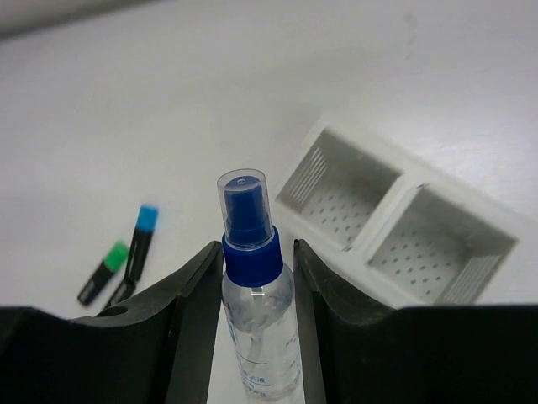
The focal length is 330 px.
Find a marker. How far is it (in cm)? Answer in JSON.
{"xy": [111, 264], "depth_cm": 45.8}
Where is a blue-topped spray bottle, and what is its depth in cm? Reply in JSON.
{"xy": [258, 290], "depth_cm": 13.2}
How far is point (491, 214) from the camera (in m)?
0.238
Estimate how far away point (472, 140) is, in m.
0.365
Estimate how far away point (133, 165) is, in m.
0.492
